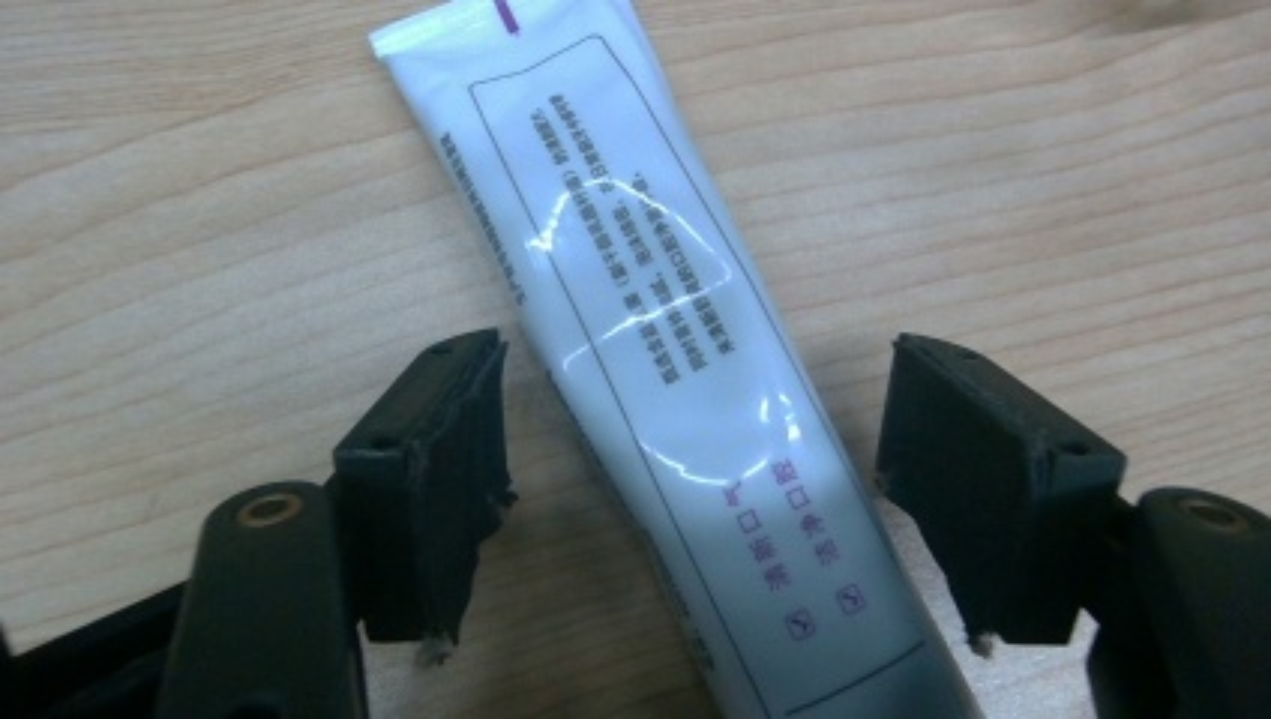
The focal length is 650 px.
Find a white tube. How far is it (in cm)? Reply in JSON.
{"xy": [532, 82], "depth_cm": 11.0}
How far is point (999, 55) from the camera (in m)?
0.130
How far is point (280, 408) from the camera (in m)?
0.107
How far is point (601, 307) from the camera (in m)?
0.095
